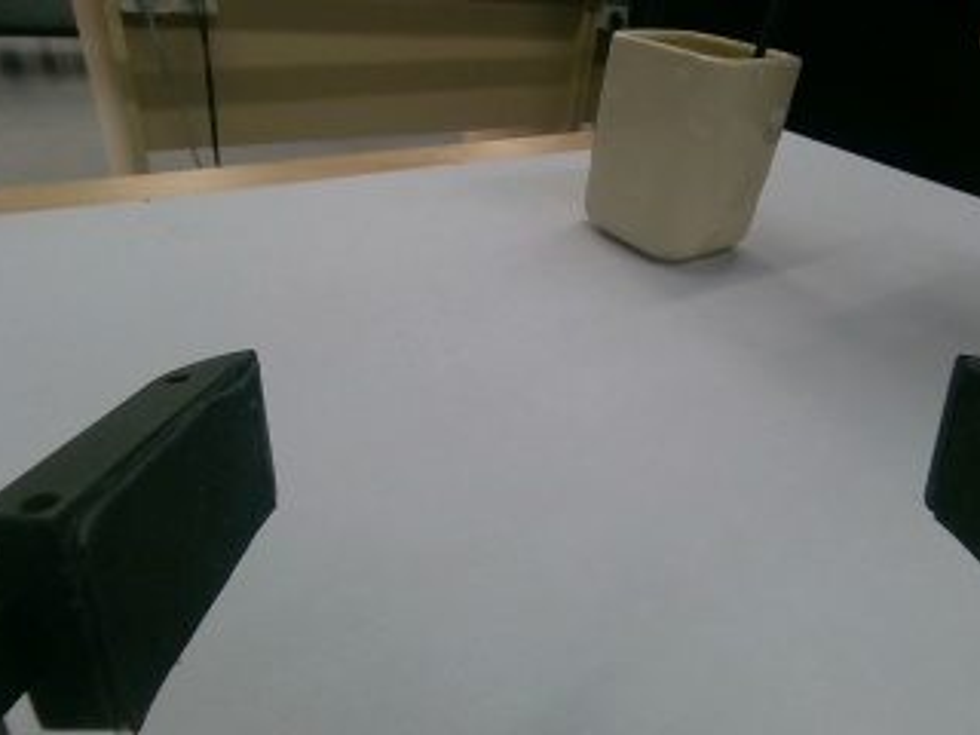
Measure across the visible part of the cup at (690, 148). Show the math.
Real span ≈ 10.0 cm
Edges: (595, 127), (771, 166)
Apparent span = √((771 − 595)² + (166 − 127)²) = 180 px
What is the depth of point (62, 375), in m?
0.236
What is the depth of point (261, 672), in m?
0.159
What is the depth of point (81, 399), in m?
0.227
